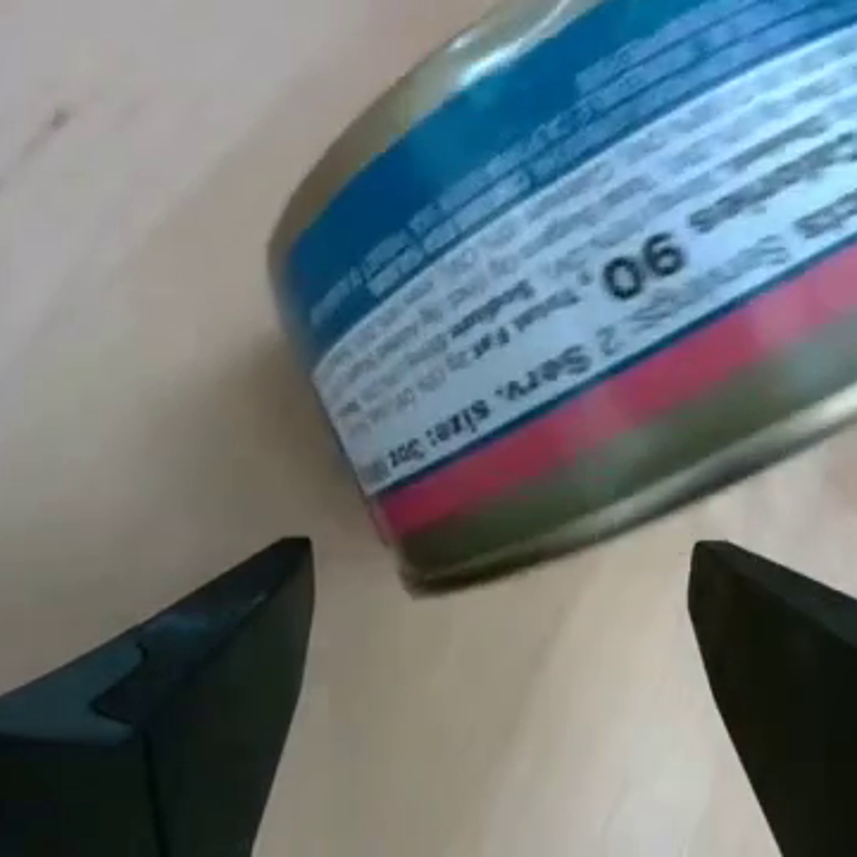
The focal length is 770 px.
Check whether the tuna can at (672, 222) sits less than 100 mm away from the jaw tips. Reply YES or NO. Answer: YES.
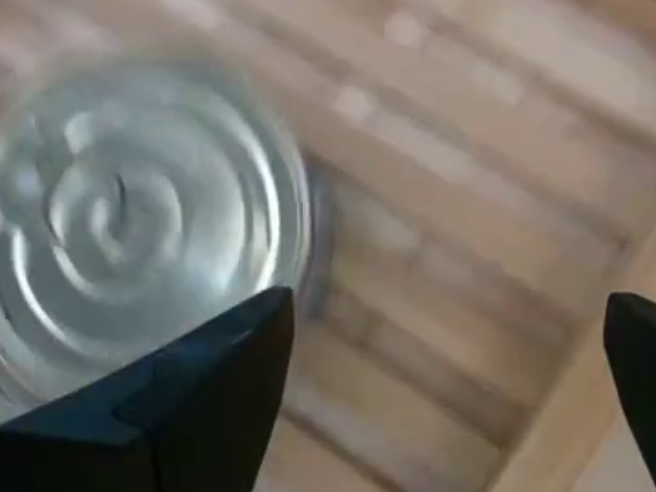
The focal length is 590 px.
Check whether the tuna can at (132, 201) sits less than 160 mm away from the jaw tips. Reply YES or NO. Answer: YES.
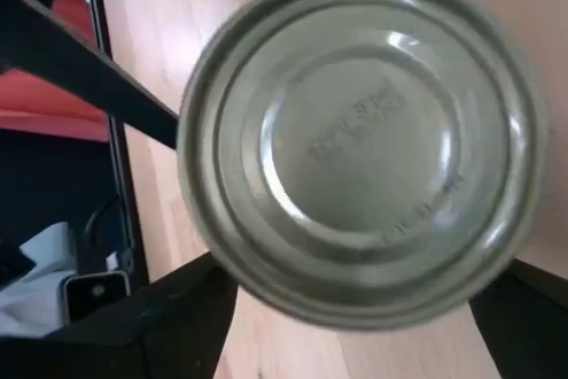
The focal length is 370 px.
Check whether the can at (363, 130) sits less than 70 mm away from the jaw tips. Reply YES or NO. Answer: YES.
